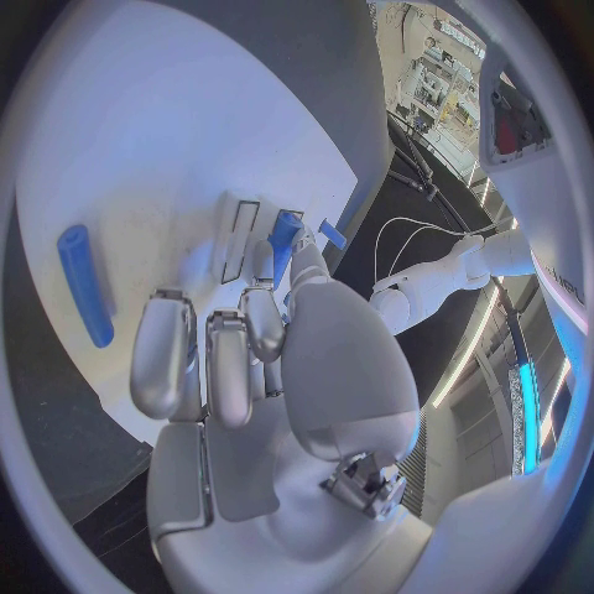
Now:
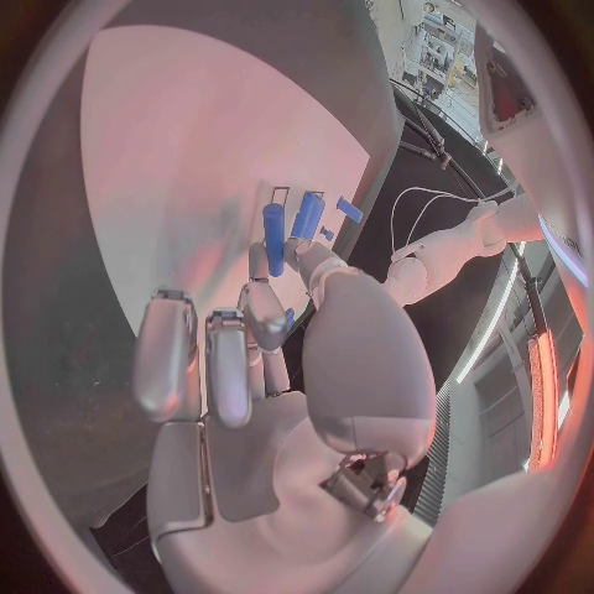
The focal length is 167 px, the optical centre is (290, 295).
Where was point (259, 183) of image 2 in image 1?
[223, 194]
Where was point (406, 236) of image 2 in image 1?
[389, 267]
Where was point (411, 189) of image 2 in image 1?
[397, 219]
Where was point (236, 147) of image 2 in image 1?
[193, 146]
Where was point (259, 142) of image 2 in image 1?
[224, 143]
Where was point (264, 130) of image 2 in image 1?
[232, 128]
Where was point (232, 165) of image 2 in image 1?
[185, 167]
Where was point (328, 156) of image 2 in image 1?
[312, 173]
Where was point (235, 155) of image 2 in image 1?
[191, 155]
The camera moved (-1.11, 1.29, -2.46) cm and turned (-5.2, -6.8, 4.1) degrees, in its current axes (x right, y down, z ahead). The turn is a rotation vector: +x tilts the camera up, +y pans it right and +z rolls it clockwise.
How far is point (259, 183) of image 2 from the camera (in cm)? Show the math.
Match in image 1: (223, 194)
Lens distortion: too large to triangulate
Depth by eye ≈ 11.6 cm
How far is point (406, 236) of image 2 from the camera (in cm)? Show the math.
Match in image 1: (389, 267)
Lens distortion: too large to triangulate
Depth by eye ≈ 61.2 cm
